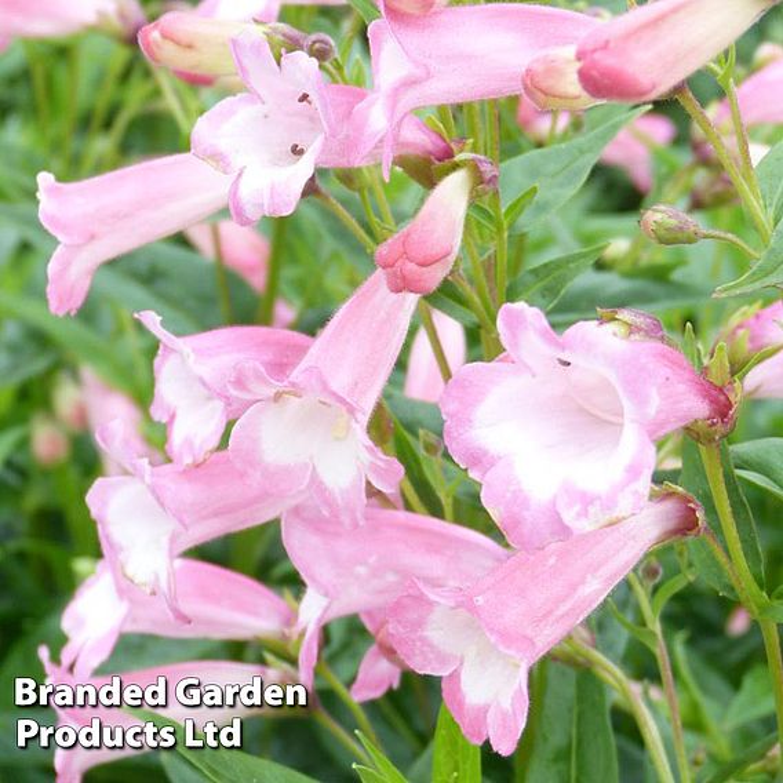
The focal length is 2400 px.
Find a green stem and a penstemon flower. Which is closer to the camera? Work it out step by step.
Green stem: at (665, 674), depth: about 39.1 cm
Penstemon flower: at (571, 422), depth: about 34.9 cm
Compare the depths: 34.9 < 39.1
Answer: penstemon flower
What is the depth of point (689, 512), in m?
0.356
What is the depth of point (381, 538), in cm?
38.6
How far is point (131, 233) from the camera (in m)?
0.398
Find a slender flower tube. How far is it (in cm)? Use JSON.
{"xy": [521, 616], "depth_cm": 34.9}
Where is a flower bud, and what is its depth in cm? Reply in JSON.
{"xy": [429, 239], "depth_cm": 34.5}
